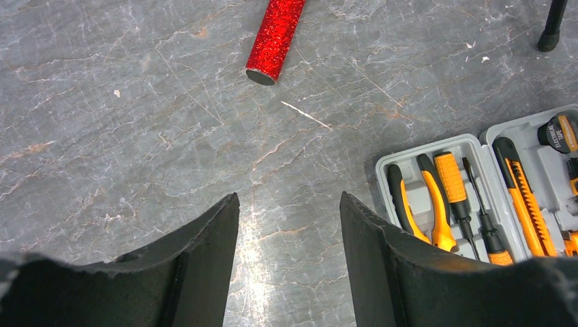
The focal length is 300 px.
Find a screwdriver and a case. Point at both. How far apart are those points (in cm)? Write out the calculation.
Screwdriver: pixel (446, 165), depth ≈ 32.0 cm
Case: pixel (542, 160), depth ≈ 32.6 cm
Difference in the image plane ≈ 11.1 cm
Depth difference = 32.6 − 32.0 = 0.6 cm
Straight-line distance = √(difference in the image plane² + depth difference²) = √(11.1² + 0.6²) = 11.1 cm
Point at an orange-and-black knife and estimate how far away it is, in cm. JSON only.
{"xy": [536, 234], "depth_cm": 31.5}
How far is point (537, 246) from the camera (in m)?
0.31
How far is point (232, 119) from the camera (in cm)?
35.1
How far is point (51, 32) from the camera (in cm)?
36.4
